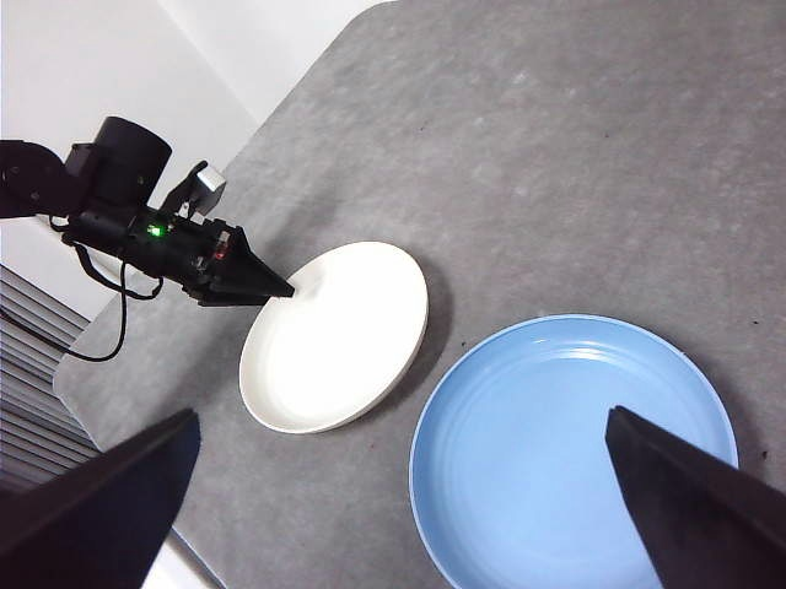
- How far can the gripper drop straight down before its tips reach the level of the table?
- 10.1 in.
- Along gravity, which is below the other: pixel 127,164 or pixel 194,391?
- Pixel 194,391.
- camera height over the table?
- 14.2 in.
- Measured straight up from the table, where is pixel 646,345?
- 0.9 in.
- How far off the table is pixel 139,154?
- 8.1 in.
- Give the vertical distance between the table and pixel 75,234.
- 7.7 in.
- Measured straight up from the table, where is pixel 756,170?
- 0.0 in.
